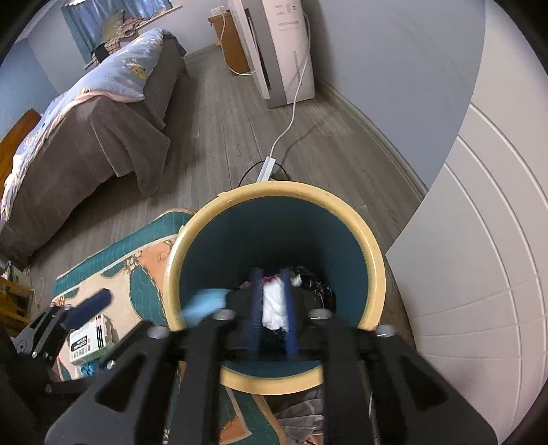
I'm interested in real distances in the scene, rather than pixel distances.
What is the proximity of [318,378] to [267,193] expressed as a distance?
23.2cm

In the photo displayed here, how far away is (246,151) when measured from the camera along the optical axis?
72.8 cm

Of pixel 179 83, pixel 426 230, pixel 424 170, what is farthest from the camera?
pixel 179 83

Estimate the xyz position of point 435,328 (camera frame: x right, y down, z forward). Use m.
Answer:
(0.291, 0.186, 0.255)

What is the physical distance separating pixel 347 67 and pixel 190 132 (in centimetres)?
74.7

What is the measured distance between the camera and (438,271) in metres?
0.24

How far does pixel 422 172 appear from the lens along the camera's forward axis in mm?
427

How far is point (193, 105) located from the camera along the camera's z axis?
105.8 centimetres

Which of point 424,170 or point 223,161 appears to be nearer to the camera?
point 424,170

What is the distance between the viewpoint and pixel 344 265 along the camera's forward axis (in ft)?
0.97

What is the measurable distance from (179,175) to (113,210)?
0.39 meters

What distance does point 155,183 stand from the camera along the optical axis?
0.73m

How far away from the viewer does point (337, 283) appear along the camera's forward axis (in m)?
0.35

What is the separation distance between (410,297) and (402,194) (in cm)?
30.5

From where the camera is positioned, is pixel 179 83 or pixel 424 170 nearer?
pixel 424 170

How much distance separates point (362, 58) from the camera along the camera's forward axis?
43.3cm

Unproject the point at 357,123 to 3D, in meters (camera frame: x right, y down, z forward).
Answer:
(0.311, -0.362, 0.654)

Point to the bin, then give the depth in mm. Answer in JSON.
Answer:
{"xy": [375, 274], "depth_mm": 203}
